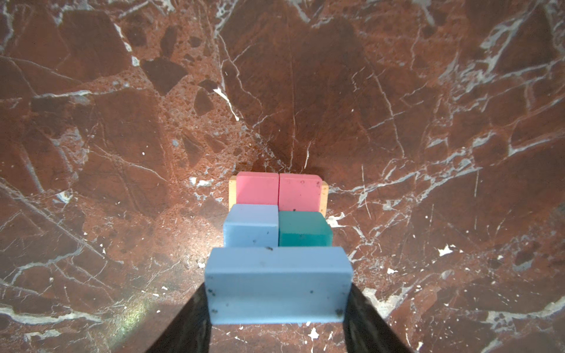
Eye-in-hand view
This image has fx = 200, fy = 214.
Compute the depth of the spot at pixel (199, 272) in camera coordinates. Around 18.0 cm
What's the as-the-crow-flies distance from the spot at pixel (107, 250) to the spot at pixel (75, 335)? Around 10.0 cm
Depth-wise, the spot at pixel (75, 335) or the spot at pixel (416, 135): which comes first? The spot at pixel (416, 135)
Find the distance between the spot at pixel (199, 272) and the spot at pixel (399, 25). Around 24.2 cm
For my depth test, please say which of the spot at pixel (107, 250) and the spot at pixel (319, 233) is the farther object. The spot at pixel (107, 250)
From the viewpoint of this shot, is the spot at pixel (343, 121) under 6.2 cm away? Reply YES or NO. NO
For this image, determine the depth of the spot at pixel (399, 25). Around 14.0 cm
